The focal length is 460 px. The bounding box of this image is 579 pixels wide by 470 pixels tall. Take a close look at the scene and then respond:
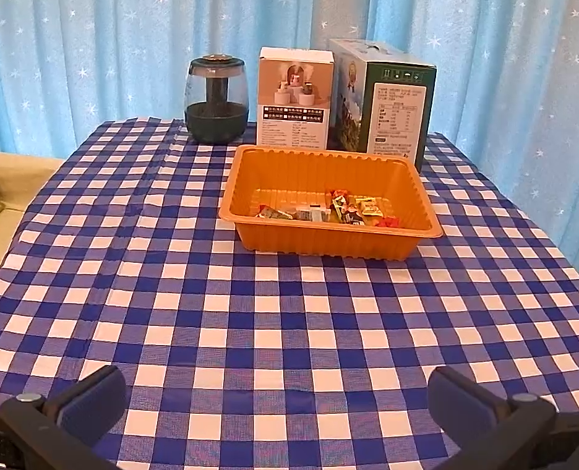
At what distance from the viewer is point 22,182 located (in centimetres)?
126.3

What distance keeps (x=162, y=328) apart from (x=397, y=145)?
532 millimetres

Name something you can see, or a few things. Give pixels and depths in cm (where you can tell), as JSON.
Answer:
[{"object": "orange plastic tray", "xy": [333, 162], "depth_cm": 71.9}, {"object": "dark glass jar", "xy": [216, 100]}, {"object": "green box", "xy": [383, 105], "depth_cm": 75.8}, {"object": "white box", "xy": [294, 99], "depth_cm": 82.9}]

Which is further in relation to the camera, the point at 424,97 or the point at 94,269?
the point at 424,97

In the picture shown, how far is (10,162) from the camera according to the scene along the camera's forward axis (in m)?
1.257

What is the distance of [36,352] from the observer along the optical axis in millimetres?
420

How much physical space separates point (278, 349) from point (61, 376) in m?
0.223

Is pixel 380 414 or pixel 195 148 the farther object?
pixel 195 148

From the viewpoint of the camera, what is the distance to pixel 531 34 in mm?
919

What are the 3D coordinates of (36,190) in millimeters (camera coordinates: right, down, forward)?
(-774, -146, 1267)

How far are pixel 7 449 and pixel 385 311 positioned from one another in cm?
48.1

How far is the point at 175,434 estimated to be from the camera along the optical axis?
0.364 metres

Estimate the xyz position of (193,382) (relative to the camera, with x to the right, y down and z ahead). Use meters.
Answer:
(-0.091, 0.140, 0.417)

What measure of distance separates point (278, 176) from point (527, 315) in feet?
1.395

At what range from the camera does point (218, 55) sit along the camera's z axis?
861 mm

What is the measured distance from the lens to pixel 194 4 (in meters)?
1.031

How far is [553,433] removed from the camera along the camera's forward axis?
3.01 inches

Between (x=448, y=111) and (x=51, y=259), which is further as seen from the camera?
(x=448, y=111)
